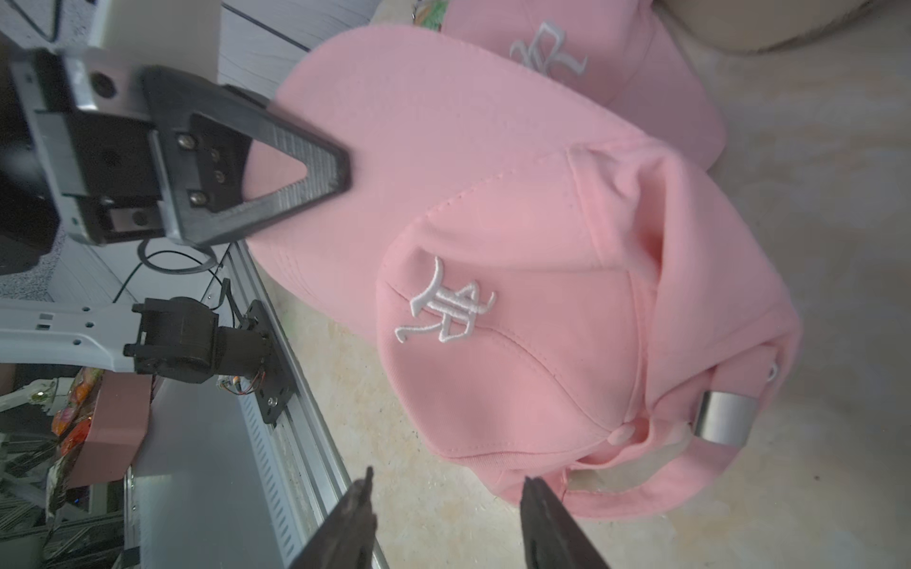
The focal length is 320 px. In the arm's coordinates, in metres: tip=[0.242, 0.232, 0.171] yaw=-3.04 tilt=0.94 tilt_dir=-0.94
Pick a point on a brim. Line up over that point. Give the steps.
Brim: at (441, 115)
Where the gripper would land: (528, 460)
Offset right in the picture ≈ 0.003 m
Offset up in the picture ≈ 0.117 m
Picture right, in the arm's axes = (cos(yaw), sin(yaw)) = (cos(-3.04), sin(-3.04)) = (-0.995, -0.101)
Picture up, in the arm's axes = (-sin(yaw), cos(yaw)) = (0.101, -0.995)
Move = offset right × picture right + offset up × picture up = 0.003 × (-0.995, -0.101) + 0.117 × (0.101, -0.995) = (0.009, -0.117) m
New position = tip + move = (0.242, 0.232) + (0.009, -0.117) = (0.251, 0.115) m
Length of the move = √(0.009² + (-0.117)²) = 0.117 m
Lined up to begin with (within 0.02 m)? 0.117 ≥ 0.02, so no
